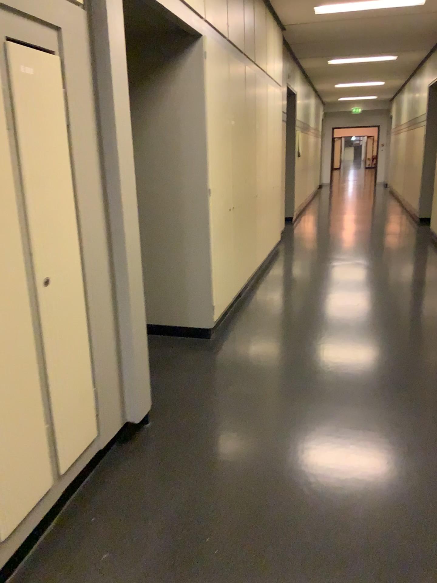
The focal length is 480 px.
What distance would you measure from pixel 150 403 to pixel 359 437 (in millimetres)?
1168

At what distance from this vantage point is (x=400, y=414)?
2646 millimetres

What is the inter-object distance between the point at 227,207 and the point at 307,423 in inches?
82.2

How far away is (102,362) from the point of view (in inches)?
88.4

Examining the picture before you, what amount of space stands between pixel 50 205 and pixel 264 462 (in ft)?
4.86

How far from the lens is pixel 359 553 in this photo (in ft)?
5.72

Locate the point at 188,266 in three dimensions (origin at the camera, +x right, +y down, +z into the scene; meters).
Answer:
(-0.21, -0.14, 3.62)

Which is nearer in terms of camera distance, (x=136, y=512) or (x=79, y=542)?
(x=79, y=542)

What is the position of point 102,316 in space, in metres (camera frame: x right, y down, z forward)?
(-0.52, 0.14, 2.20)

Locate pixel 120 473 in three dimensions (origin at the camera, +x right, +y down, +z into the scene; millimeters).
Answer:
(-438, 853, 2188)

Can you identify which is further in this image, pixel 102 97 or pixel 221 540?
pixel 102 97

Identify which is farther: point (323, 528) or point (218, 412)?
point (218, 412)

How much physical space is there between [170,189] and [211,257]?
0.60m

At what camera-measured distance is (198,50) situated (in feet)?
10.7

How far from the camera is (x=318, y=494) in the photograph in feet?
6.72

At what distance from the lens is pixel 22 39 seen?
1.63m

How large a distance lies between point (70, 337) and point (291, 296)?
10.2 ft

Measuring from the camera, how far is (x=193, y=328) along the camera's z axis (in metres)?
3.75

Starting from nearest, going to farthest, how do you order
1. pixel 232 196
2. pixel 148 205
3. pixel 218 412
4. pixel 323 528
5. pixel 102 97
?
pixel 323 528 → pixel 102 97 → pixel 218 412 → pixel 148 205 → pixel 232 196

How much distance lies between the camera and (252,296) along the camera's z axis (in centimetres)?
480

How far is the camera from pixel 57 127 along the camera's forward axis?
177 cm

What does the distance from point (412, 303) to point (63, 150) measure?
142 inches

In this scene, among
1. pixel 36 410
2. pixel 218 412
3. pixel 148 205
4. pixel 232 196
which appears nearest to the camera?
pixel 36 410
